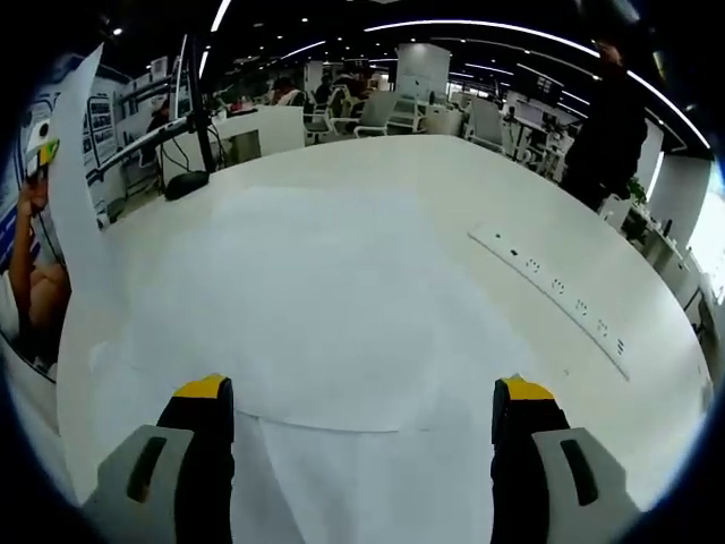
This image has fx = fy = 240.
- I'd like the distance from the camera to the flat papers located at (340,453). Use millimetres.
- 107 millimetres
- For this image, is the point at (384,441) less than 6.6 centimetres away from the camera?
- No
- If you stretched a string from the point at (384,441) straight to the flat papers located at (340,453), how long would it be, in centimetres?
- 2.7 centimetres
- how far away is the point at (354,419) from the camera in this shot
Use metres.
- 0.123 metres
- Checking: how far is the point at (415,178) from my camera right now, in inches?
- 15.0 inches
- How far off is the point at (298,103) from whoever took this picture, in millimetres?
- 2551 millimetres
